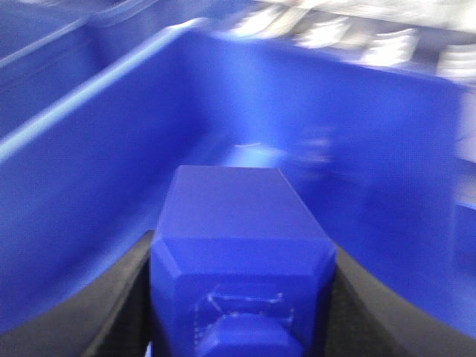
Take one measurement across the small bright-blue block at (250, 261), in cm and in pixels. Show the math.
Real size ≈ 4.7 cm
Endpoints: (150, 261), (335, 261)
Apparent size = 335 - 150 = 185 px
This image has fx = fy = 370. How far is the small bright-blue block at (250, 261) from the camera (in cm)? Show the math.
Distance = focal length × real size / apparent size = 370 × 4.7 / 185 = 9.4 cm
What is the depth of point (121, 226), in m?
0.429
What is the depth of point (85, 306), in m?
0.076
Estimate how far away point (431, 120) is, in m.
0.383
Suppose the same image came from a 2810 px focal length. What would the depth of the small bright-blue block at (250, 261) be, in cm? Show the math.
Distance = focal length × real size / apparent size = 2810 × 4.7 / 185 = 71.4 cm
